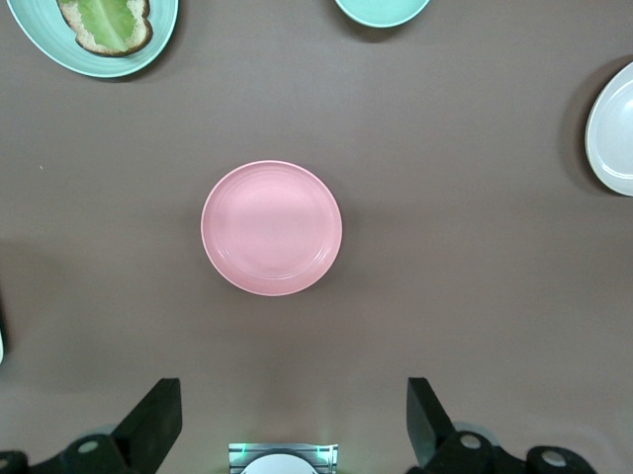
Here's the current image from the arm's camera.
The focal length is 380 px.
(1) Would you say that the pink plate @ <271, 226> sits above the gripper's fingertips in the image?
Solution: Yes.
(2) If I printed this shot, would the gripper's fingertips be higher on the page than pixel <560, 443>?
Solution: Yes.
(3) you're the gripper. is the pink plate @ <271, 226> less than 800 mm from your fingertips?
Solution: Yes.
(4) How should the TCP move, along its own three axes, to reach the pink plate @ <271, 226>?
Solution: 61 mm to the left, then 48 mm up, then 407 mm forward.
